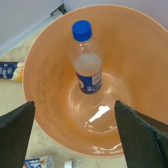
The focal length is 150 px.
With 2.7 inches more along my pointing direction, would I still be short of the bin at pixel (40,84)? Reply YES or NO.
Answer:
YES
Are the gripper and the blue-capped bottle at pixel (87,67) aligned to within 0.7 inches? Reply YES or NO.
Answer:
NO
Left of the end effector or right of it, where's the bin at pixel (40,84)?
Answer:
left
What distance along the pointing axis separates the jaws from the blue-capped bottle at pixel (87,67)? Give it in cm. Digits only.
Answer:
10.0
